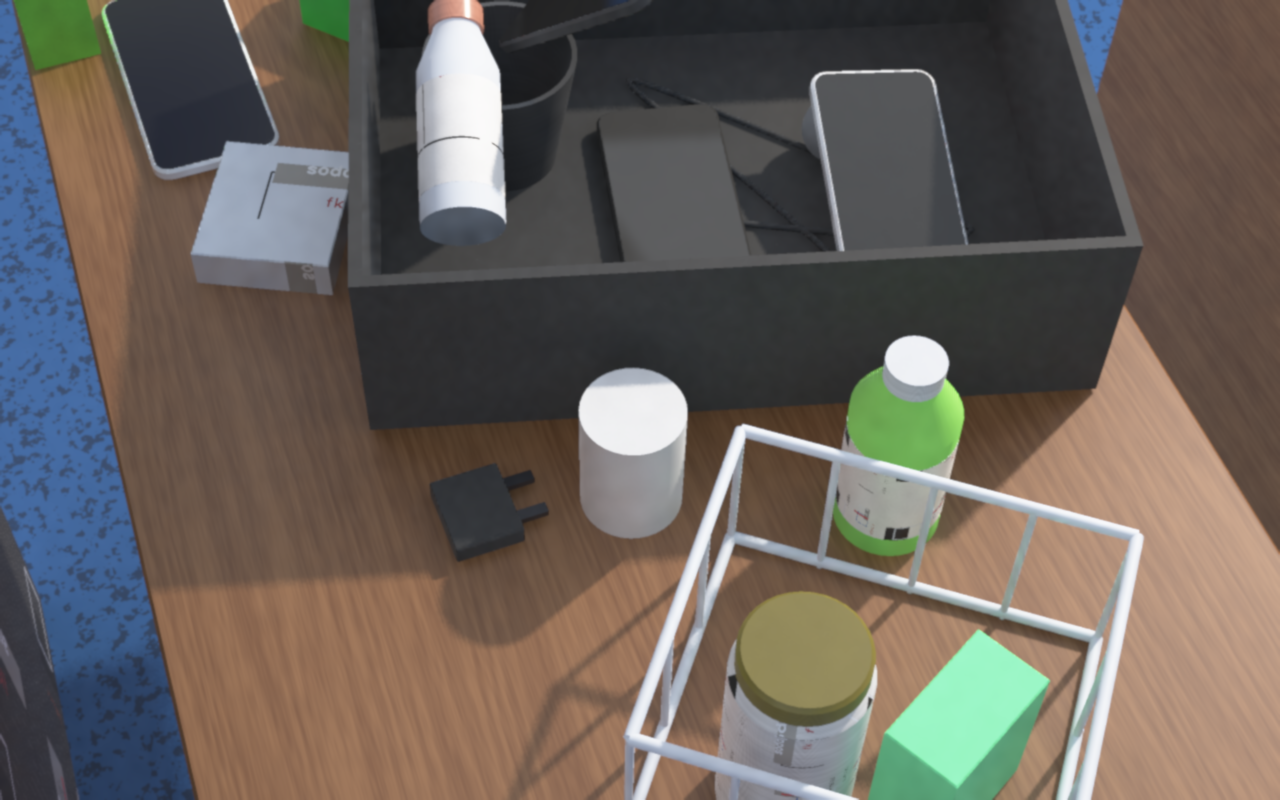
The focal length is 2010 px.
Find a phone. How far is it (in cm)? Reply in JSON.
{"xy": [885, 160], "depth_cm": 115.3}
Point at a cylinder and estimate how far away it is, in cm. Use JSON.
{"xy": [632, 452], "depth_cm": 98.9}
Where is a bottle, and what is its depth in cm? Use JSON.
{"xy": [900, 434], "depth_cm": 96.9}
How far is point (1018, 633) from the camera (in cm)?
101.9
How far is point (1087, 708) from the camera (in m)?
0.953
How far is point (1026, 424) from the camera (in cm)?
109.8
